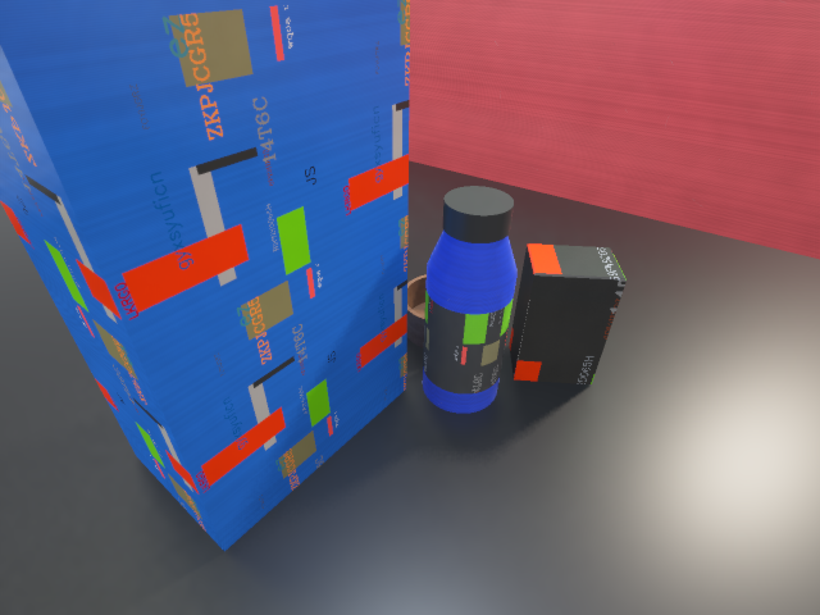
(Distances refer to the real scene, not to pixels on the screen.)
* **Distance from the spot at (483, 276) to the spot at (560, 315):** 6.2 cm
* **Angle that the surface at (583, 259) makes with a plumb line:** 90 deg
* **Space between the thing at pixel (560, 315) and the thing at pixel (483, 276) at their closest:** 1.0 cm
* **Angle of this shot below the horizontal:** 37 deg
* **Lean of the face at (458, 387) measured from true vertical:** 0 deg
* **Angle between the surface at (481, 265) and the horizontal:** 70 deg
